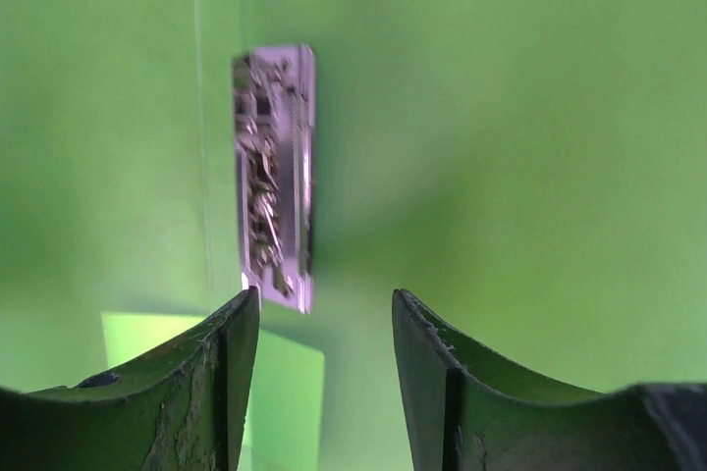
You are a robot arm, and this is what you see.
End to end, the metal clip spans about 10.0 cm.
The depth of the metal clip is 15.3 cm.
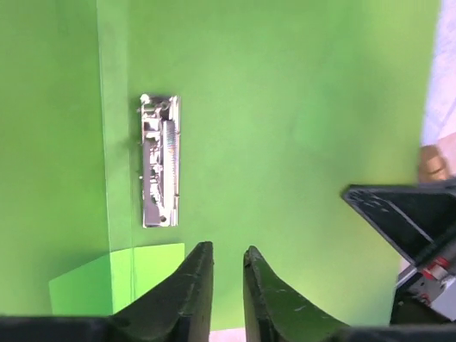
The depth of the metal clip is 26.6 cm.
